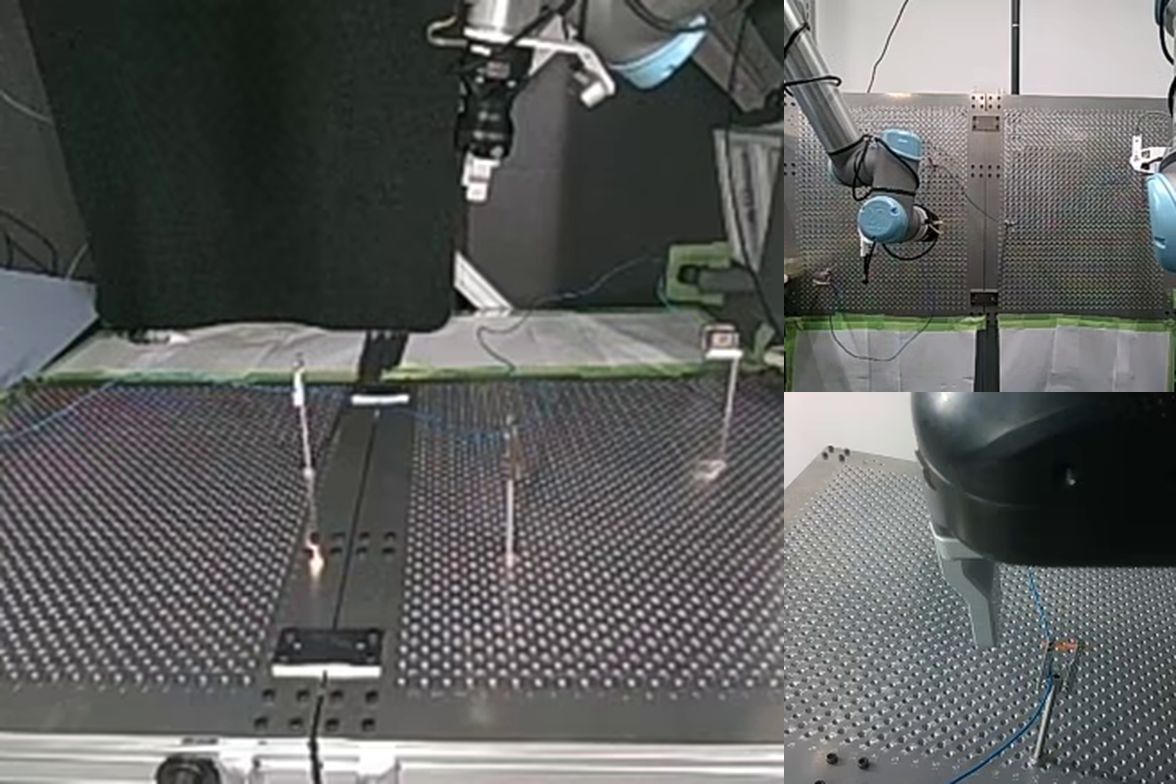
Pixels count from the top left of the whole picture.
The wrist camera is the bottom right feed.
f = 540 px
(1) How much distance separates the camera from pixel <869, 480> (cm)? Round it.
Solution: 101 cm
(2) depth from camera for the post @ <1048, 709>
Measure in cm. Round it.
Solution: 51 cm
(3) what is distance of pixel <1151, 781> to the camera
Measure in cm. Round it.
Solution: 54 cm
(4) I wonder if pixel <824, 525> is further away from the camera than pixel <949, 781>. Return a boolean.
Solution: true
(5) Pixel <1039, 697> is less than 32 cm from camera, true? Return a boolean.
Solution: false
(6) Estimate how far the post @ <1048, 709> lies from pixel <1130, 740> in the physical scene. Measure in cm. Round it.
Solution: 14 cm
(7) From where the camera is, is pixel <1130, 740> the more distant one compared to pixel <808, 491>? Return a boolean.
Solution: false
